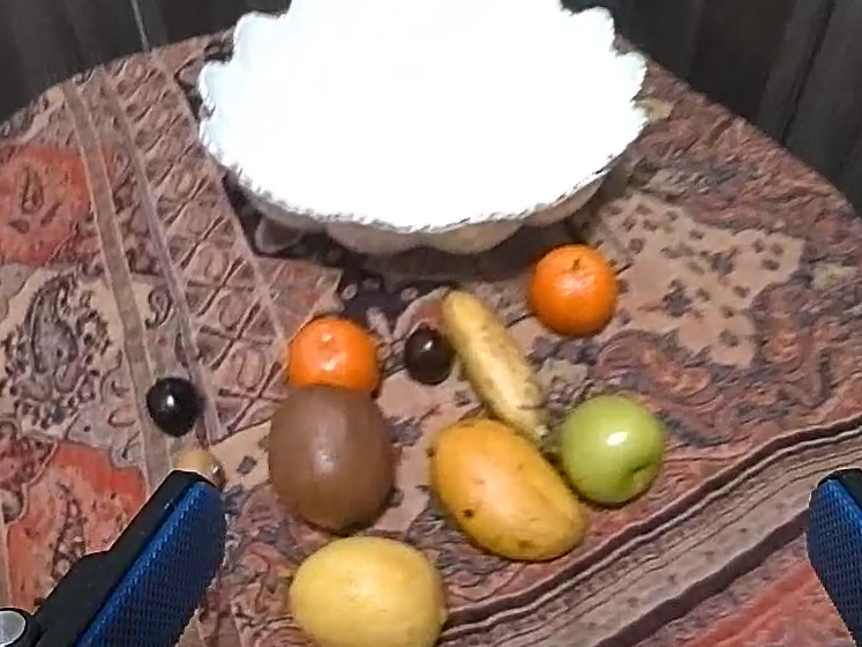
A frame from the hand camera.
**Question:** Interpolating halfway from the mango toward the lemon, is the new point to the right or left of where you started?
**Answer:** left

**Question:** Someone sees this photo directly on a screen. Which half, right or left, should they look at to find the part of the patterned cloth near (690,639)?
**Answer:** right

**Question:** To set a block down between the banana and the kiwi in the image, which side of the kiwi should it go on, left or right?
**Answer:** right

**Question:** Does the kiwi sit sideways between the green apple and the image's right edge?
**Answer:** no

